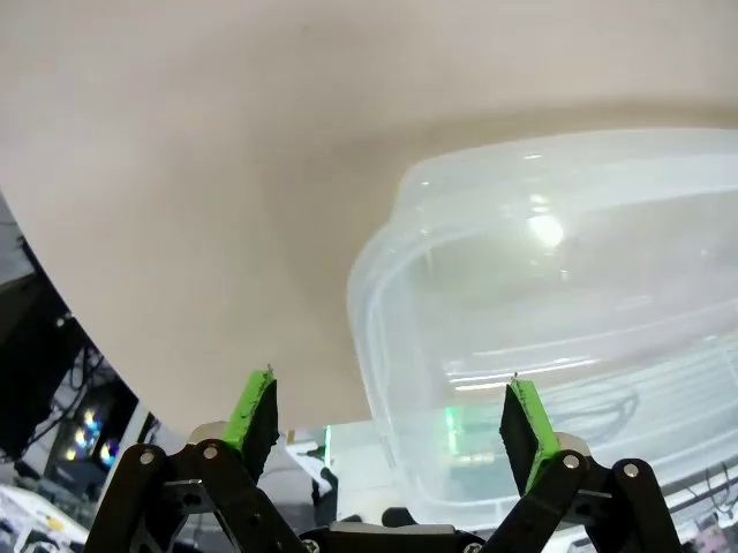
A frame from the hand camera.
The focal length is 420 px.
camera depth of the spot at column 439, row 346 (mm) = 266
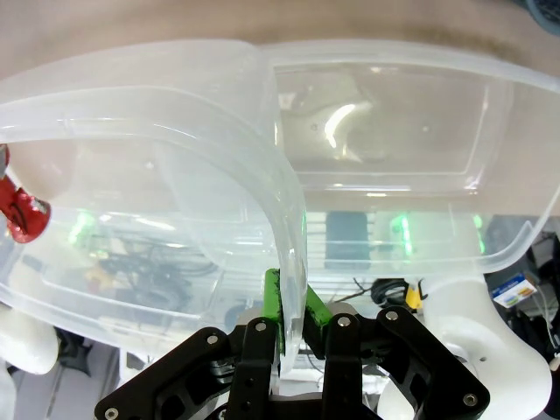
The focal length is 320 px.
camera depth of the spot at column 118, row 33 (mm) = 236
